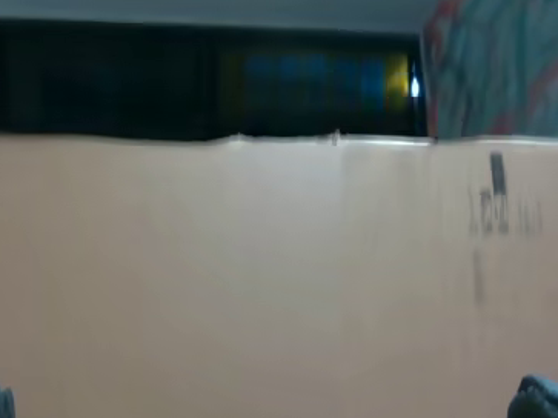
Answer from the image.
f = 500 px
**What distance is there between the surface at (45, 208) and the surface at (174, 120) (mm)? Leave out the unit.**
2430

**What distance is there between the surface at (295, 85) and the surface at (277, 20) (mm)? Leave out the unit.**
473

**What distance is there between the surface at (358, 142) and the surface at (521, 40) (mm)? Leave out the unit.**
1969

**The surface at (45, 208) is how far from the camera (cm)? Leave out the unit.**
73.0

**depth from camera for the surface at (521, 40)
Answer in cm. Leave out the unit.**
238.7

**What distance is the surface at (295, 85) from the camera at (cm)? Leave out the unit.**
326.8

